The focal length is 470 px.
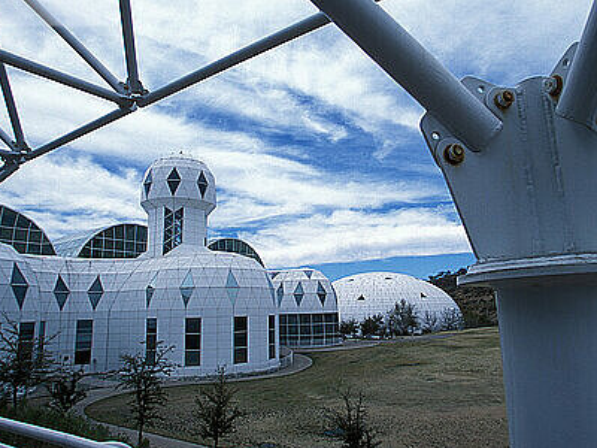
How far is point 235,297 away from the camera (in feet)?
75.8

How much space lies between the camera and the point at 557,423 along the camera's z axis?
1.39 m

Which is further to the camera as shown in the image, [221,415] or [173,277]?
[173,277]

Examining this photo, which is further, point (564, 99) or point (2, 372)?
point (2, 372)

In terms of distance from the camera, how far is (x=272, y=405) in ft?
48.7

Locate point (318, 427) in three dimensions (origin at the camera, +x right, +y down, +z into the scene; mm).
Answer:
(535, 5093, 11772)

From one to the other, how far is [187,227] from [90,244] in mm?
8485

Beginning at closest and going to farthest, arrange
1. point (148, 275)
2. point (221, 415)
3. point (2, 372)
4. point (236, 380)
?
point (221, 415) < point (2, 372) < point (236, 380) < point (148, 275)

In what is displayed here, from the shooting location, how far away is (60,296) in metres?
24.0

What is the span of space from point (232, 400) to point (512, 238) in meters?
15.6

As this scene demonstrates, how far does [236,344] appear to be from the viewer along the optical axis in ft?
74.2

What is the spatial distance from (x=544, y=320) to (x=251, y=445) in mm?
10192

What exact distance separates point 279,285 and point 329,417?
83.3 ft

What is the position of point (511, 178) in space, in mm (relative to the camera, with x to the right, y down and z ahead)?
(731, -156, 1542)

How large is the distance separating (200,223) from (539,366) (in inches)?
1148

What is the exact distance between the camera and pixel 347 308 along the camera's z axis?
159ft

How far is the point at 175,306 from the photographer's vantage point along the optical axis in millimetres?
22774

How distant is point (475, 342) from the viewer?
93.1 ft

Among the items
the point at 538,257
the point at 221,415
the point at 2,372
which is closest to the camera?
the point at 538,257

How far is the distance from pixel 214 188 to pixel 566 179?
29.9 metres

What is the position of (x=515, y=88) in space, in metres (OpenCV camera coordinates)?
(0.79, -0.49, 1.62)

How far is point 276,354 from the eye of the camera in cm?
2499

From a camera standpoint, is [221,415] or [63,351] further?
[63,351]
